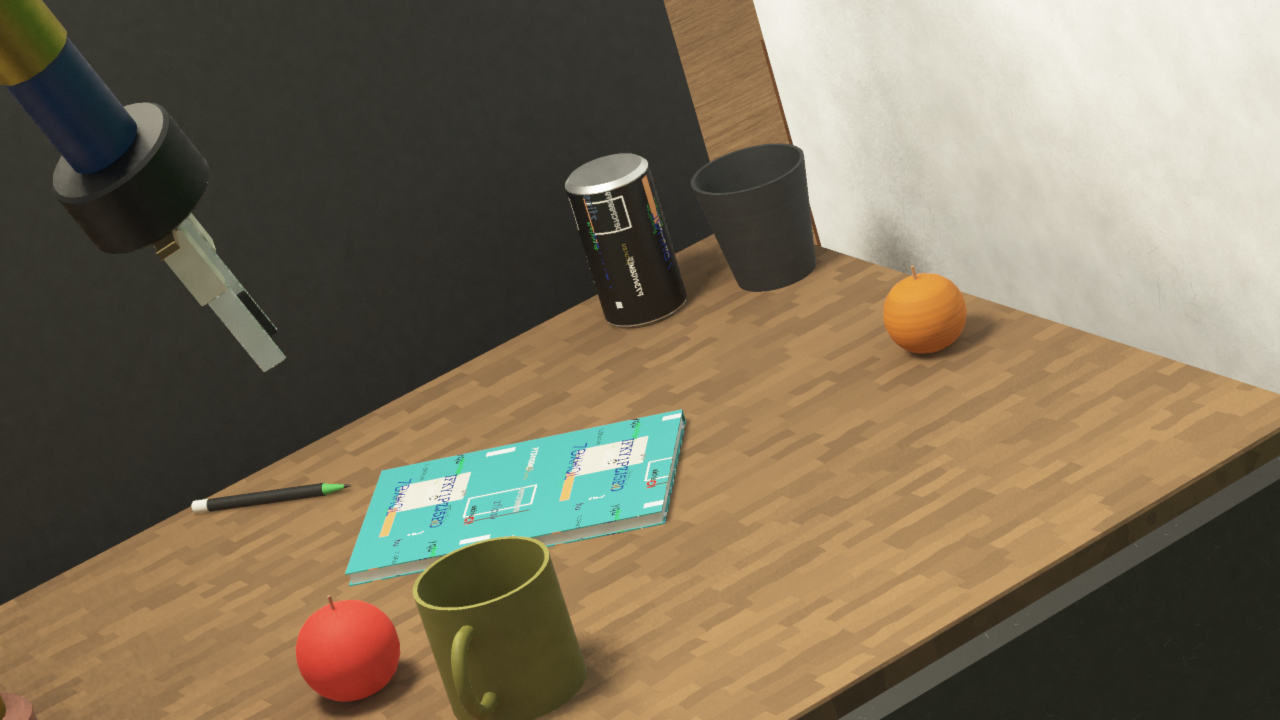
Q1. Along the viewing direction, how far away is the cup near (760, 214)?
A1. 2.8 m

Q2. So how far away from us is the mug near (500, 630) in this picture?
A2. 2.3 m

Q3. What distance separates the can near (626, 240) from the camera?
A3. 2.8 m

